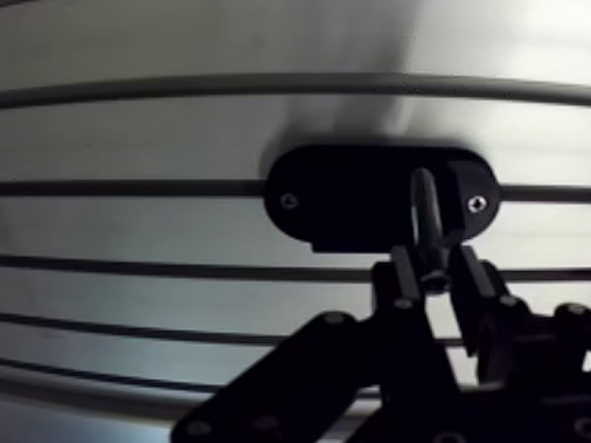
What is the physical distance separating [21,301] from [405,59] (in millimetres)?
269

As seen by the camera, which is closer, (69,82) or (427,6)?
(427,6)

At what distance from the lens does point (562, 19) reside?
17.8cm

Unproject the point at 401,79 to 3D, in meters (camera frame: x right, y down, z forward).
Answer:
(0.043, -0.058, 0.208)

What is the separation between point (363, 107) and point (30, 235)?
0.636 feet

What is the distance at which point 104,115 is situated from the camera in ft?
0.731

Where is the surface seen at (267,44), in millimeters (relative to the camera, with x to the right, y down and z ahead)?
(-12, -69, 198)

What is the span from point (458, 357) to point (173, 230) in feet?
0.580

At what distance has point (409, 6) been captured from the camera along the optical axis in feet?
0.604

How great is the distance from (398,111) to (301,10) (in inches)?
2.28

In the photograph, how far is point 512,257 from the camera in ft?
0.810

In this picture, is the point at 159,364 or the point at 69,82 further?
the point at 159,364

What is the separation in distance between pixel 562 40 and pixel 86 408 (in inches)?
14.63

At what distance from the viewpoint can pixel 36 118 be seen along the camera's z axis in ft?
0.742

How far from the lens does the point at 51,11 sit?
0.643ft

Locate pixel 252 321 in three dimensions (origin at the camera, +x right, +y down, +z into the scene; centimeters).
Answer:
(-2.4, 5.5, 28.7)

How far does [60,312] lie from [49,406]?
4.05 inches

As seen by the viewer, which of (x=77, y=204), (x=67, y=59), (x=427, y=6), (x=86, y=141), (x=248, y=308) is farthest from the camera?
(x=248, y=308)

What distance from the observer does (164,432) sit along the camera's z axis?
342 mm

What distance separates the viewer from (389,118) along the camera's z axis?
0.213 metres

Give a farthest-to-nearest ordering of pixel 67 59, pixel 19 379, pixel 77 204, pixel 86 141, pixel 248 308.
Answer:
pixel 19 379 → pixel 248 308 → pixel 77 204 → pixel 86 141 → pixel 67 59

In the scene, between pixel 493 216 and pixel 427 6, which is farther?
pixel 493 216

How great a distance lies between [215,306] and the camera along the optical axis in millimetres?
283
